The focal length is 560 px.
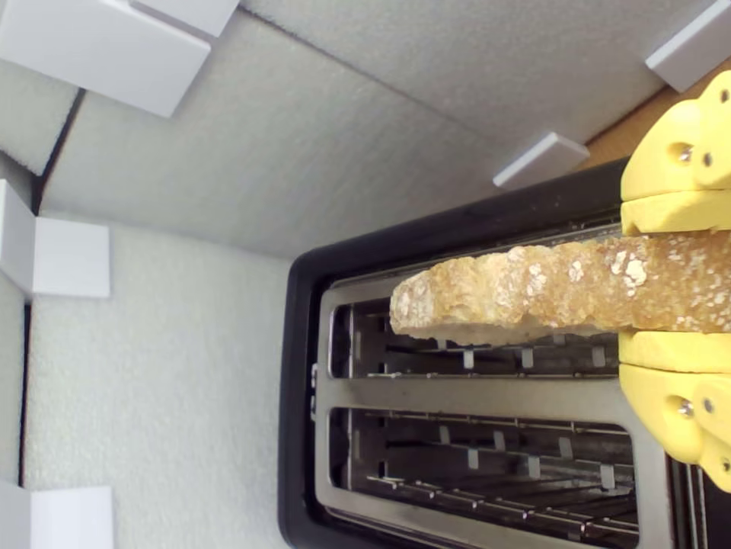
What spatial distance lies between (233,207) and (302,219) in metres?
0.085

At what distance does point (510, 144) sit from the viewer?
627 millimetres

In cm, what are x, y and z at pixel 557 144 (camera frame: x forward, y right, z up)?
(63.6, 20.6, 14.0)

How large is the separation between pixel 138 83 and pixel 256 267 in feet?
0.886

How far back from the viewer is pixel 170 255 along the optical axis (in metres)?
0.592

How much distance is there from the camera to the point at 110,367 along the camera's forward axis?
49.5 centimetres

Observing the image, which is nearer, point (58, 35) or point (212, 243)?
point (58, 35)

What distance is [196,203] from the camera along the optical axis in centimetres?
58.0

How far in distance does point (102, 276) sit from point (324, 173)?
243 millimetres

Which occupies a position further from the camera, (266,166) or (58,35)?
(266,166)

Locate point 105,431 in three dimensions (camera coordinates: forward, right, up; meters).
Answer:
(0.470, -0.224, -0.135)

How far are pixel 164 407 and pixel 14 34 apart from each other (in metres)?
0.326

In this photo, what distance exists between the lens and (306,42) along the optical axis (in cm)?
45.4

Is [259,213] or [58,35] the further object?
[259,213]

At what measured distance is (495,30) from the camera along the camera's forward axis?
49.3 cm

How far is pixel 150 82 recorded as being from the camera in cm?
44.6

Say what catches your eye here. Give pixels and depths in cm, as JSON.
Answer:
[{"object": "foam wall", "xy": [166, 183], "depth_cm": 54.5}]

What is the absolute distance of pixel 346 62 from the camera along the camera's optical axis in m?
0.481
